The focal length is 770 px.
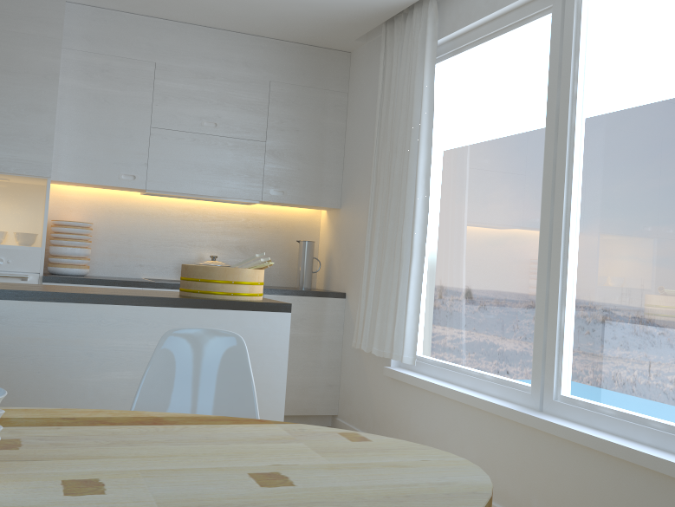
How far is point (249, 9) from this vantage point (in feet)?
15.7

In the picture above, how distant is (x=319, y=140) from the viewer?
5.50m

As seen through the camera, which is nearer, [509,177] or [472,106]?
[509,177]

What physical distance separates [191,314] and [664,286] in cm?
184

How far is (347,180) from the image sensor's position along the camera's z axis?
216 inches

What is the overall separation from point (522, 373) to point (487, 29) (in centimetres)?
179

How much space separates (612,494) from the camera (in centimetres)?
292

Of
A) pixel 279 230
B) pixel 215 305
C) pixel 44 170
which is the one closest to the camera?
pixel 215 305

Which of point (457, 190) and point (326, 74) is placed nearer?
point (457, 190)

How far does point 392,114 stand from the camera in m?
4.71

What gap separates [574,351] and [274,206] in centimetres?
300

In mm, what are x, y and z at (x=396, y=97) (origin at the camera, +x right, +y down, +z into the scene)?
(362, -959, 4702)

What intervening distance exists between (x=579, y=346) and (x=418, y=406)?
50.6 inches

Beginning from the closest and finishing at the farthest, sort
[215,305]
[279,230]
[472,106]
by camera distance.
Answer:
[215,305], [472,106], [279,230]

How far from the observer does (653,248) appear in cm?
293

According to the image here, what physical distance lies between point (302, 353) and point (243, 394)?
293 cm

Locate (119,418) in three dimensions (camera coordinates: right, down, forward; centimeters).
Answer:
(-52, 39, 181)

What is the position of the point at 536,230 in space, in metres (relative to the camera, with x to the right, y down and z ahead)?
(0.93, -0.11, 3.60)

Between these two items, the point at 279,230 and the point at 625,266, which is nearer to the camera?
the point at 625,266

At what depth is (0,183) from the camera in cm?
505

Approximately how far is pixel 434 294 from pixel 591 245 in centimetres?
131

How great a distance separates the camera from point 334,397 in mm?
5349

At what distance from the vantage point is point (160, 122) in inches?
200
